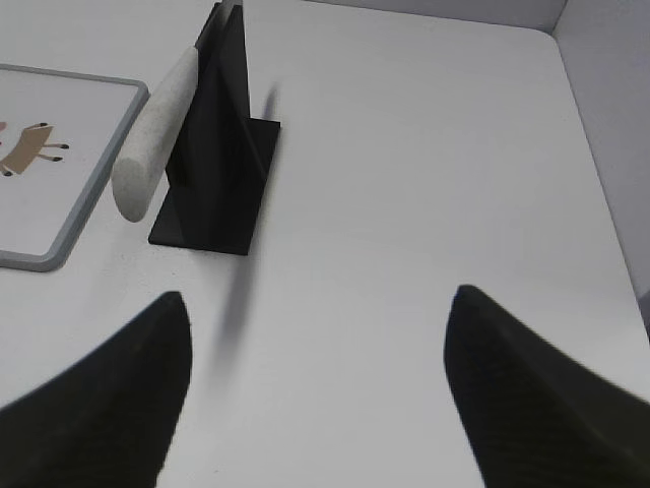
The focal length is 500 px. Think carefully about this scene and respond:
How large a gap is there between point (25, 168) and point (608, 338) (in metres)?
0.478

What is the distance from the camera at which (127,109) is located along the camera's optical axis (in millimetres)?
472

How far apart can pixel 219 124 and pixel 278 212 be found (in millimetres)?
90

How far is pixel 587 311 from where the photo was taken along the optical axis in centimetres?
37.9

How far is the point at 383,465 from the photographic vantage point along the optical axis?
30.4 cm

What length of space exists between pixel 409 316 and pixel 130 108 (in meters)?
0.322

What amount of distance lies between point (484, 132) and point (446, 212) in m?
0.117

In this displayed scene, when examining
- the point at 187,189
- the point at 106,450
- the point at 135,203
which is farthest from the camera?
the point at 187,189

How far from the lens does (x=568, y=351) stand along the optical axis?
358mm

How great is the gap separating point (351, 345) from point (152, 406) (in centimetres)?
26.3

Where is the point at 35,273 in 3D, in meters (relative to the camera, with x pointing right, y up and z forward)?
(-0.212, -0.035, 0.366)

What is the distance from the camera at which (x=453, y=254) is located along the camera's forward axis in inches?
15.82

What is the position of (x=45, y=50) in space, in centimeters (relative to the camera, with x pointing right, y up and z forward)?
(-29.4, 18.3, 52.4)

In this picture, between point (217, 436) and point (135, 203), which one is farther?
point (217, 436)

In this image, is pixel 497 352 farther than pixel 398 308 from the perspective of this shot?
No

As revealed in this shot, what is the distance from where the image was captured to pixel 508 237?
0.416m

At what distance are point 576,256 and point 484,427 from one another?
35.7cm

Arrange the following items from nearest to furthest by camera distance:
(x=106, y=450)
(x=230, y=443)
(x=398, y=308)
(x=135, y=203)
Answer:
(x=106, y=450), (x=135, y=203), (x=230, y=443), (x=398, y=308)

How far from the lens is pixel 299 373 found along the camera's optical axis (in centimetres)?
33.4

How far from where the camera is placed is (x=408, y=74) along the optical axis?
0.543 meters

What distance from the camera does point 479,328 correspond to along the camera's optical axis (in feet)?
0.329

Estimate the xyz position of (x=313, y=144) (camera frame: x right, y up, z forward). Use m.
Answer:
(-0.013, 0.076, 0.468)

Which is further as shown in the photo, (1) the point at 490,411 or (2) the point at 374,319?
(2) the point at 374,319
